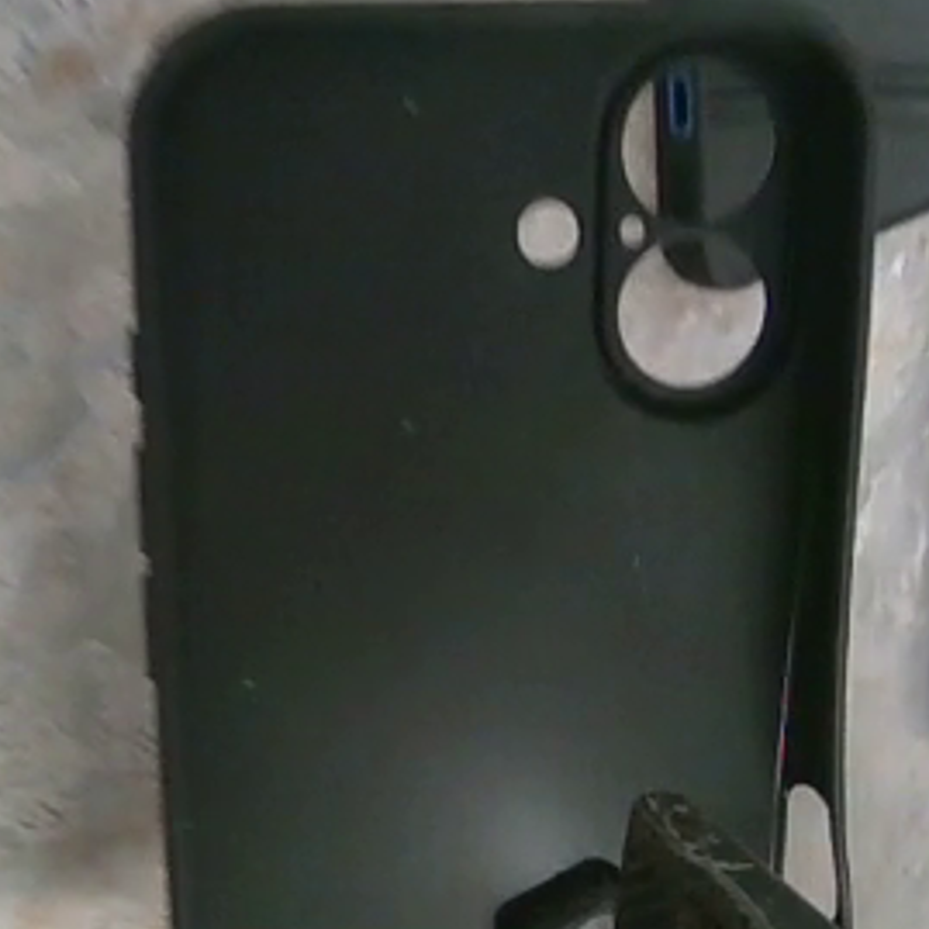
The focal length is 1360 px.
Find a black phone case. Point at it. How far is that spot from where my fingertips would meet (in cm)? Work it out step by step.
Where the fingertips would meet: pixel (298, 873), depth ≈ 9.6 cm
Black phone case: pixel (485, 588), depth ≈ 14.7 cm
Ahead = object depth − fingertip depth = 14.7 − 9.6 = 5.1 cm
Right of the fingertips ≈ 2.1 cm
Down from the fingertips ≈ -1.3 cm
Distance = √(ahead² + right² + down²) = √(5.1² + 2.1² + (-1.3)²) = 5.7 cm
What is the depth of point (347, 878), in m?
0.153
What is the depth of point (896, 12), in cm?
27.5
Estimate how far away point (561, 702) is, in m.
0.152
